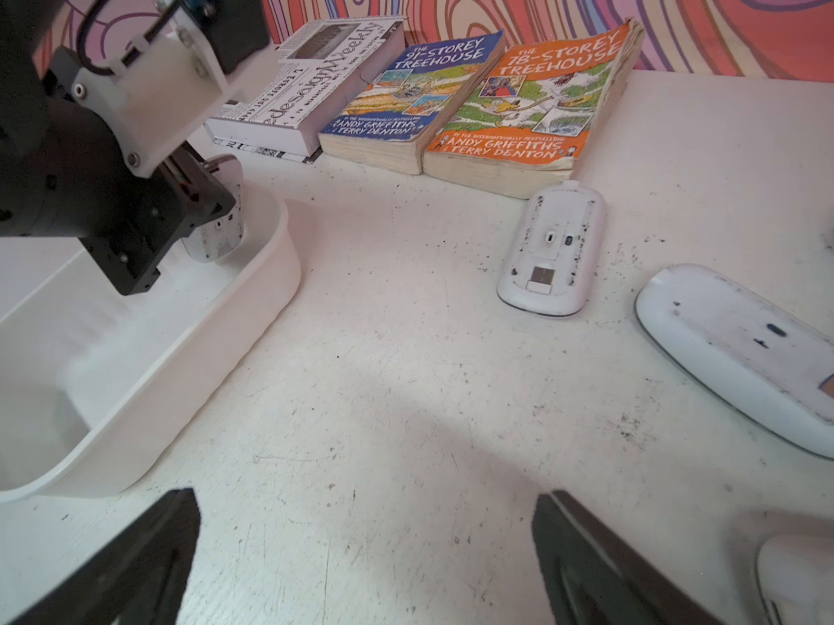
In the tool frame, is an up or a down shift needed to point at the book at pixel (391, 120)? up
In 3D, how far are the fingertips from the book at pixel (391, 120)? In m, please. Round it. 0.36
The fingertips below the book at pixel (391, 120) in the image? yes
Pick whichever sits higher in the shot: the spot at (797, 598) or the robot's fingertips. the robot's fingertips
